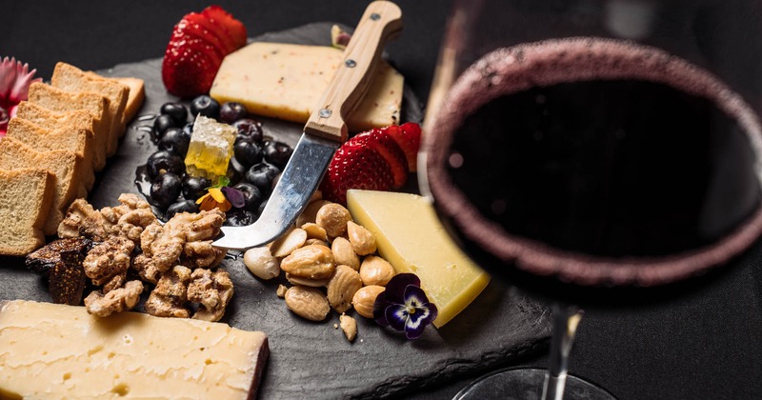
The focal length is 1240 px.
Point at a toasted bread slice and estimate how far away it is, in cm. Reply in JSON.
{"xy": [100, 87], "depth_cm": 63.2}
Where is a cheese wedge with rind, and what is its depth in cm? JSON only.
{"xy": [301, 84], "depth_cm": 65.3}
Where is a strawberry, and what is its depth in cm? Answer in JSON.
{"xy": [199, 50], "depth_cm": 65.6}
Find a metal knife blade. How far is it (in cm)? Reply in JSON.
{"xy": [285, 195], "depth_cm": 57.5}
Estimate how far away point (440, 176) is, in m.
0.42
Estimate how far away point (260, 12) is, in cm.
75.3
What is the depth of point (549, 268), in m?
0.41
